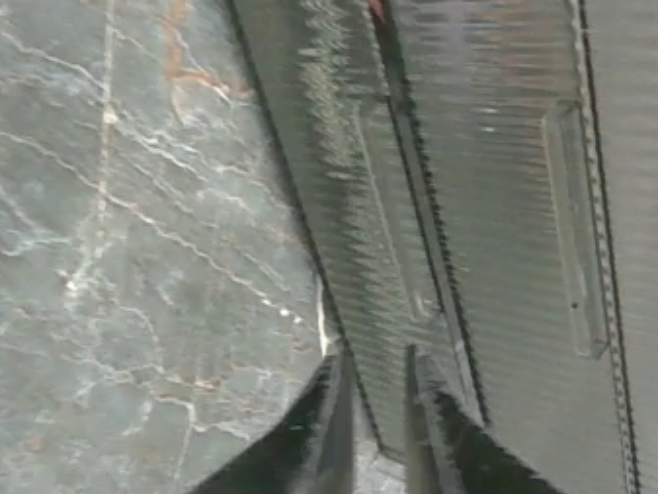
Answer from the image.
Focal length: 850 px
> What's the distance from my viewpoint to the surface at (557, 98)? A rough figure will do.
0.18 meters
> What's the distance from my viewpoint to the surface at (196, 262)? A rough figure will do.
0.25 meters
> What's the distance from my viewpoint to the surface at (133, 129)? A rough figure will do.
0.23 meters
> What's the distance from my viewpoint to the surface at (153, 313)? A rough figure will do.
0.24 meters
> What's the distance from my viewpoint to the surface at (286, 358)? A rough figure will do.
0.28 meters
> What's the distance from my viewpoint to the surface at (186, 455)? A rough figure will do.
0.26 meters
